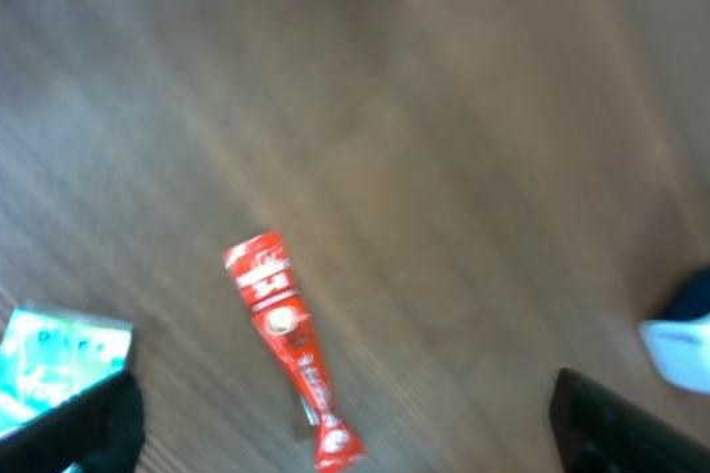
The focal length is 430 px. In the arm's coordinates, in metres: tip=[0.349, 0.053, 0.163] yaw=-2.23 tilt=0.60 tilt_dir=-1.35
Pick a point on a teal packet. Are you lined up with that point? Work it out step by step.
Teal packet: pixel (63, 351)
Going straight down, the gripper lands at: (226, 294)
Error right in the picture ≈ -0.079 m
Error up in the picture ≈ -0.020 m
Picture right, in the arm's axes = (cos(yaw), sin(yaw)) = (cos(-2.23), sin(-2.23)) = (-0.612, -0.790)
Picture up, in the arm's axes = (-sin(yaw), cos(yaw)) = (0.790, -0.612)
Move = error right * picture right + error up * picture up = -0.079 * (-0.612, -0.790) + (-0.020) * (0.790, -0.612) = (0.033, 0.075) m
New position = tip + move = (0.349, 0.053) + (0.033, 0.075) = (0.382, 0.128) m
Distance to move = sqrt(0.033^2 + 0.075^2) = 0.082 m
Lined up (within 0.02 m)? 0.082 >= 0.02, so no
